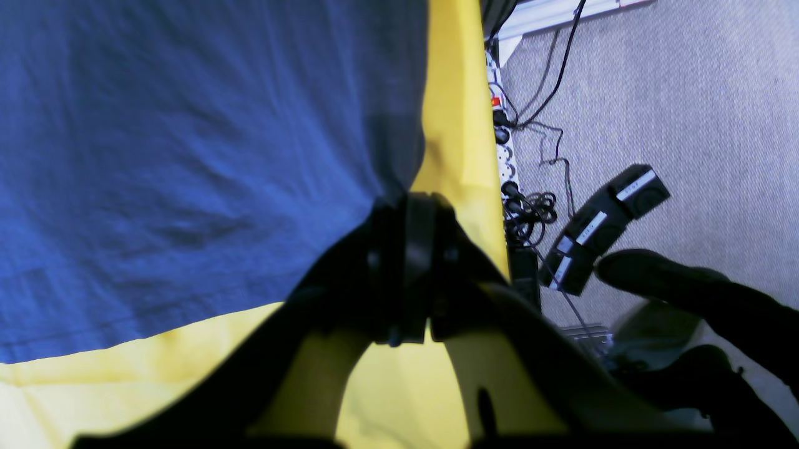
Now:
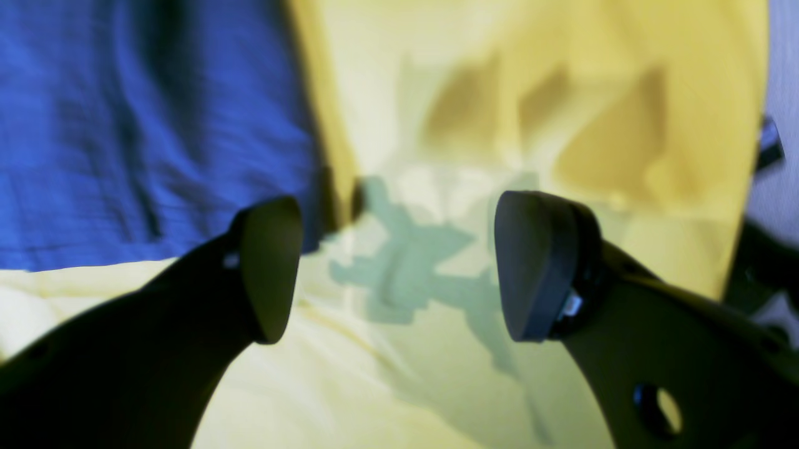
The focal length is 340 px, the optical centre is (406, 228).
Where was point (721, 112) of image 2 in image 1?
[467, 206]
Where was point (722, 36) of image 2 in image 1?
[455, 167]
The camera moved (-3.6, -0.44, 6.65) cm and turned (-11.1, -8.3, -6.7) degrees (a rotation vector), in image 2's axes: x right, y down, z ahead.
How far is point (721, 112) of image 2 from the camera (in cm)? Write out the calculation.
Same point in image 1: (467, 206)
Lens distortion: small
Without the rotation = (467, 206) rotated by (11.1, 8.3, 6.7) degrees = (529, 147)
Parallax in x = 529 − 721 = -192 px
Pixels from centre = 529 − 406 = 123 px
Depth = (focal length × move right − pixels from centre × move ahead) ÷ parallax = (340 × (-3.6) − 123 × 6.65) ÷ (-192) = (-1224 − 817.95) ÷ (-192) = -2041.95 ÷ (-192) = 10.6 cm
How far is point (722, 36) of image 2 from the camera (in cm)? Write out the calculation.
Same point in image 1: (455, 167)
Lens distortion: too large to triangulate
Depth by eye ≈ 9.7 cm
